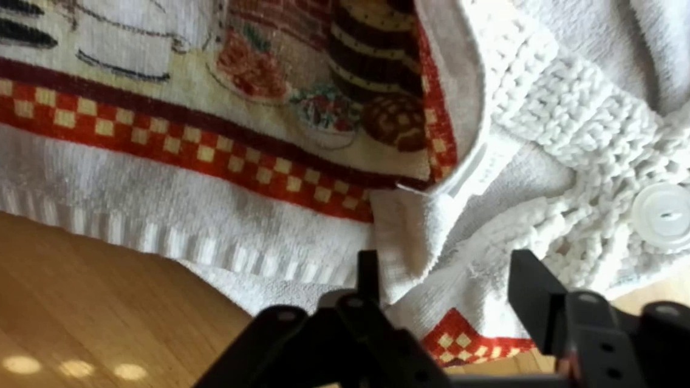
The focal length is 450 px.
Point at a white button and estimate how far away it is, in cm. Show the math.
Pixel: (667, 215)
Edges: (652, 245), (682, 187)
Size in pixels = sqrt((682 - 652)^2 + (245 - 187)^2) = 65 px
True size ≈ 3.3 cm
Depth = focal length * true size / size in pixels = 450 * 3.3 / 65 = 22.8 cm
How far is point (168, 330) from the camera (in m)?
0.239
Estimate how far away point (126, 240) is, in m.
0.194
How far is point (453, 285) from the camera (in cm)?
19.3
